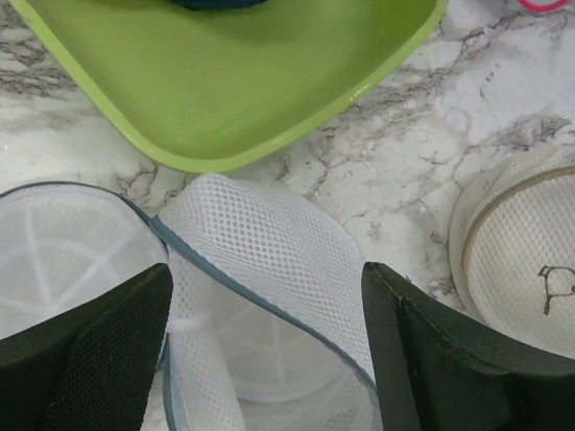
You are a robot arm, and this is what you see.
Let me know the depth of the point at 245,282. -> Somewhere near 24.0 centimetres.
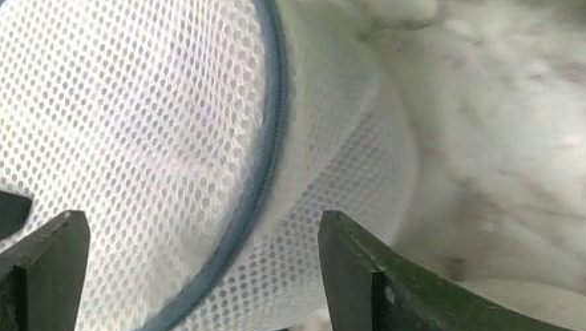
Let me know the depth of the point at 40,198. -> Somewhere near 19.8 centimetres.
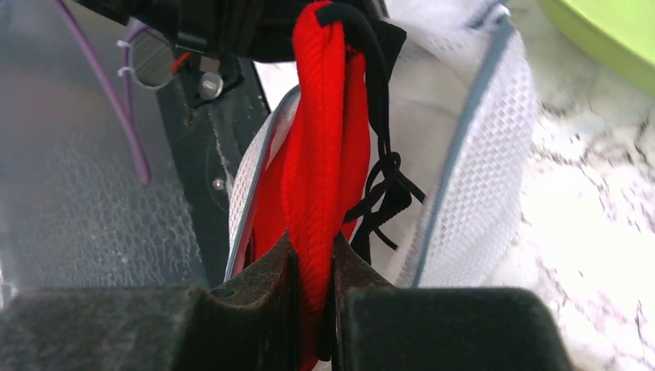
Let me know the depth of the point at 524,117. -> Somewhere near 14.3 centimetres.
